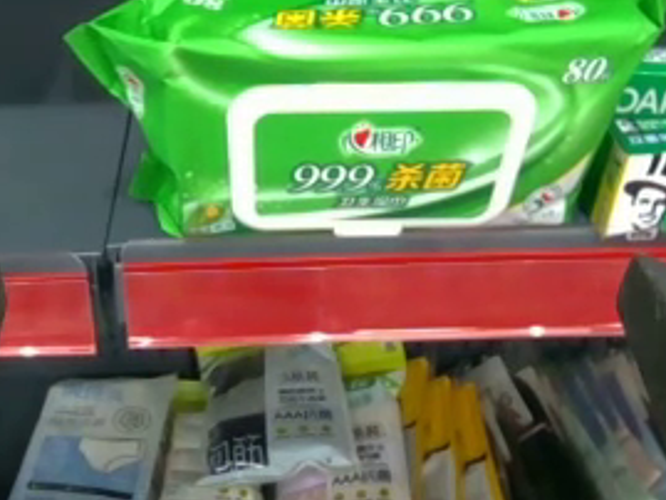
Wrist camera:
Measure how far point (620, 33) and the green wipes pack at (372, 90) are from each other. [cm] Tell me briefly. Don't guess: give "not visible" if it isn't shown. Around 10.1 centimeters.
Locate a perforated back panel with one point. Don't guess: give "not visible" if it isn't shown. not visible
